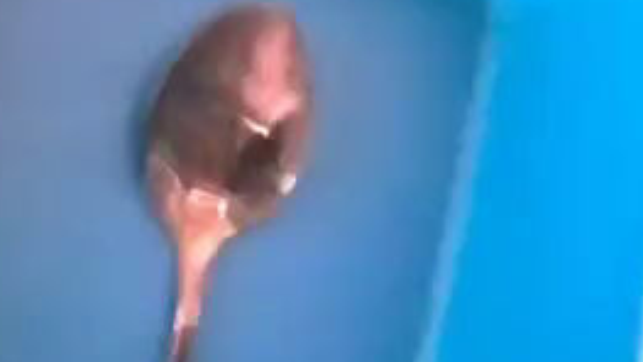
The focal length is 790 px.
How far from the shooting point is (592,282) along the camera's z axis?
176 millimetres

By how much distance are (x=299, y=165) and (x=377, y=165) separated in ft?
0.093

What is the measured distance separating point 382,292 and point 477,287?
2.4 centimetres

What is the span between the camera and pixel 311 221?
207 mm

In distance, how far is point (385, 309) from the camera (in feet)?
0.702

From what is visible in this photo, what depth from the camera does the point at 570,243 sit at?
0.186m

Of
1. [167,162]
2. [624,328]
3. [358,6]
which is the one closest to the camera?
[624,328]

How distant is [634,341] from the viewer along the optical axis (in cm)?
16.3

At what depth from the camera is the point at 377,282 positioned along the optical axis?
0.213 meters

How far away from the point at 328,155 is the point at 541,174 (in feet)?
0.172

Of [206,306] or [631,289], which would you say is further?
[206,306]

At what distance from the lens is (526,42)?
223 mm

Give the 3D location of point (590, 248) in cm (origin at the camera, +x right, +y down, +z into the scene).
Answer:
(5.8, 1.5, 18.0)

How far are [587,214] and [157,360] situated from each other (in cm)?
10.5

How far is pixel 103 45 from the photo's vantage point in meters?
0.188

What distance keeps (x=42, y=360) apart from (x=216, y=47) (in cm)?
8.3

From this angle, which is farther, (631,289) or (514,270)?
(514,270)

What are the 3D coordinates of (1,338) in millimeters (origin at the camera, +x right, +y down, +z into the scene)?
(-74, 36, 172)

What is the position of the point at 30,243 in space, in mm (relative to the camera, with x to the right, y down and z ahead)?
(-68, 14, 177)

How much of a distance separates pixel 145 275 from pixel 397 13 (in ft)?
0.319

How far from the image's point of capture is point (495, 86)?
23.0 centimetres

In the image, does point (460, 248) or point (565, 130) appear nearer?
point (565, 130)

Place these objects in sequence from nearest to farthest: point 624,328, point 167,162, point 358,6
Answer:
point 624,328
point 167,162
point 358,6
